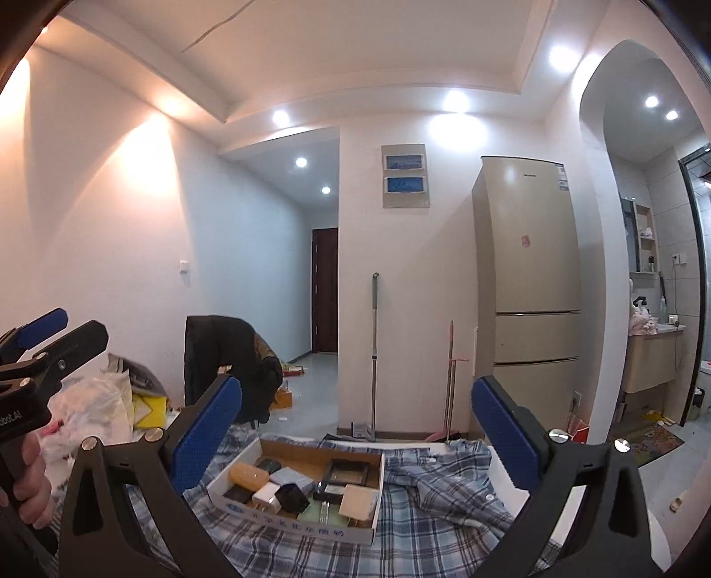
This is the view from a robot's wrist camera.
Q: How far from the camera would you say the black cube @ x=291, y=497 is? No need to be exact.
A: The black cube @ x=291, y=497 sits about 29 cm away.
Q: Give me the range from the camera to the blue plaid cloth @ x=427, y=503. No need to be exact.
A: Maybe 31 cm.
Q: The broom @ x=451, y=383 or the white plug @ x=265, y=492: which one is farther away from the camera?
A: The broom.
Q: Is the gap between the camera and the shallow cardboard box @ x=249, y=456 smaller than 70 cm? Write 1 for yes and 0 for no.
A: 1
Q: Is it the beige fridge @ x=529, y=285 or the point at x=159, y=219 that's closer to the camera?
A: The nearer one is the beige fridge @ x=529, y=285.
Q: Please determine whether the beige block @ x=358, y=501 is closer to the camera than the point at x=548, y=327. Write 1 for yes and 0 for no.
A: 1
